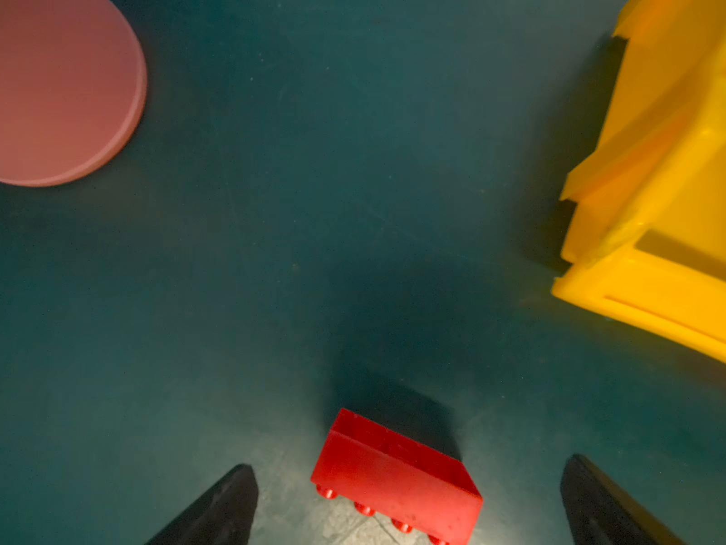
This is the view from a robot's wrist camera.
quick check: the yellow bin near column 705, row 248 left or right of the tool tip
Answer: right
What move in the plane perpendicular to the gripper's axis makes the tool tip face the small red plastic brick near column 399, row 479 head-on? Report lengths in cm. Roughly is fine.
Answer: left: 0, down: 3
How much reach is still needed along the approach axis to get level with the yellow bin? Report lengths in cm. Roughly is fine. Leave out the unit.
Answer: 9
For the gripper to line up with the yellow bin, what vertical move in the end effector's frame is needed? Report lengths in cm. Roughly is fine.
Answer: up: 3
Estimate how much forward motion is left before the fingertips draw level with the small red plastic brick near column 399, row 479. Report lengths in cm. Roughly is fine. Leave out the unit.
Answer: 1
